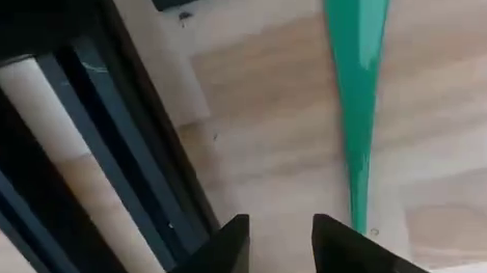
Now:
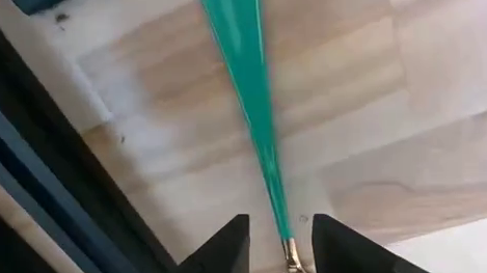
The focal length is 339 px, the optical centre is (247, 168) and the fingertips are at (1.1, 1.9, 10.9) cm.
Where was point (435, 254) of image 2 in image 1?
out of view
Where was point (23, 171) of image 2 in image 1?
[126, 158]
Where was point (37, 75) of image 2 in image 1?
[149, 69]
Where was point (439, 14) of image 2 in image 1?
out of view
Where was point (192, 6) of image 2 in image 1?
[313, 20]
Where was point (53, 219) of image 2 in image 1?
[141, 204]
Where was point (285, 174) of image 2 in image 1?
[369, 187]
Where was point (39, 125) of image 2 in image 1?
[147, 117]
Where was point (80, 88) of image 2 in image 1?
[187, 87]
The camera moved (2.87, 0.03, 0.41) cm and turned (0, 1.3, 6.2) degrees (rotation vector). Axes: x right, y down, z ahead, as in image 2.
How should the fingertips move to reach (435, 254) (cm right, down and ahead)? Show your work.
Same point in image 1: out of view, so can't triangulate
Estimated depth: about 13.7 cm
Right of the camera = (x - centre x) * depth / focal length = (435 - 247) * 13.7 / 339 = 7.6 cm
Down from the camera = (y - centre y) * depth / focal length = (254 - 168) * 13.7 / 339 = 3.5 cm
From the fingertips = (right, down, depth) - fingertips = (7.6, 3.5, 13.7) - (1.1, 1.9, 10.9) = (6.5, 1.6, 2.8) cm
Between the fingers? no
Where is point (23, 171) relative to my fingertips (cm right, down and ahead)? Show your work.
Same point in image 1: (126, 158)
Lens distortion: small
Without the rotation = (126, 158) rotated by (0, -1.3, -6.2) degrees = (117, 172)
Disparity in x = 117 - 23 = 94 px
Pixels from centre = 117 - 247 = -130 px
Depth = (focal length * move right - pixels from centre * move ahead) / disparity = (339 * 2.87 - (-130) * 0.41) / 94 = (972.93 - (-53.3)) / 94 = 1026.23 / 94 = 10.9 cm
Right of the camera = (x - centre x) * depth / focal length = (23 - 247) * 10.9 / 339 = -7.2 cm
Down from the camera = (y - centre y) * depth / focal length = (171 - 168) * 10.9 / 339 = 0.1 cm
From the fingertips = (right, down, depth) - fingertips = (-7.2, 0.1, 10.9) - (1.1, 1.9, 10.9) = (-8.3, -1.8, 0.0) cm
Between the fingers? no
